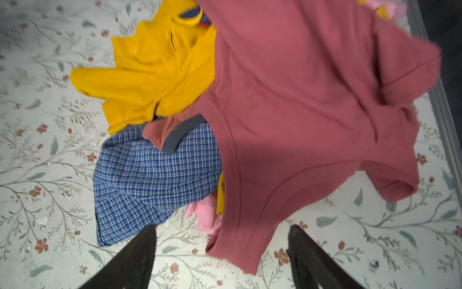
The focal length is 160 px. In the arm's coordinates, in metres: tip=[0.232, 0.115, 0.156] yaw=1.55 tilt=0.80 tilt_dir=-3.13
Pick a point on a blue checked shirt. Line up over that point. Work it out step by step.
Blue checked shirt: at (146, 182)
Going straight down, the gripper lands at: (223, 218)
Error right in the image ≈ -0.088 m
Error up in the image ≈ 0.036 m
Image right, in the arm's axes = (cos(yaw), sin(yaw)) = (cos(1.55), sin(1.55)) = (0.021, 1.000)
Image up, in the arm's axes = (-sin(yaw), cos(yaw)) = (-1.000, 0.021)
Move = error right × image right + error up × image up = -0.088 × (0.021, 1.000) + 0.036 × (-1.000, 0.021) = (-0.038, -0.087) m
Goal = tip + move = (0.232, 0.115) + (-0.038, -0.087) = (0.194, 0.028) m
Distance to move = √((-0.038)² + (-0.087)²) = 0.095 m
Lined up already (within 0.02 m)? 0.095 ≥ 0.02, so no
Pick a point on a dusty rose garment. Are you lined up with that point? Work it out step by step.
Dusty rose garment: at (305, 107)
Going straight down, the gripper lands at: (223, 218)
Error right in the image ≈ 0.089 m
Error up in the image ≈ 0.103 m
Image right, in the arm's axes = (cos(yaw), sin(yaw)) = (cos(1.55), sin(1.55)) = (0.021, 1.000)
Image up, in the arm's axes = (-sin(yaw), cos(yaw)) = (-1.000, 0.021)
Move = error right × image right + error up × image up = 0.089 × (0.021, 1.000) + 0.103 × (-1.000, 0.021) = (-0.101, 0.091) m
Goal = tip + move = (0.232, 0.115) + (-0.101, 0.091) = (0.131, 0.206) m
Distance to move = √((-0.101)² + 0.091²) = 0.136 m
Lined up (within 0.02 m)? 0.136 ≥ 0.02, so no
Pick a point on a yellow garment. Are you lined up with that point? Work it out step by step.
Yellow garment: at (162, 73)
Going straight down, the gripper lands at: (223, 218)
Error right in the image ≈ -0.083 m
Error up in the image ≈ 0.174 m
Image right, in the arm's axes = (cos(yaw), sin(yaw)) = (cos(1.55), sin(1.55)) = (0.021, 1.000)
Image up, in the arm's axes = (-sin(yaw), cos(yaw)) = (-1.000, 0.021)
Move = error right × image right + error up × image up = -0.083 × (0.021, 1.000) + 0.174 × (-1.000, 0.021) = (-0.176, -0.079) m
Goal = tip + move = (0.232, 0.115) + (-0.176, -0.079) = (0.056, 0.036) m
Distance to move = √((-0.176)² + (-0.079)²) = 0.193 m
Lined up (within 0.02 m)? 0.193 ≥ 0.02, so no
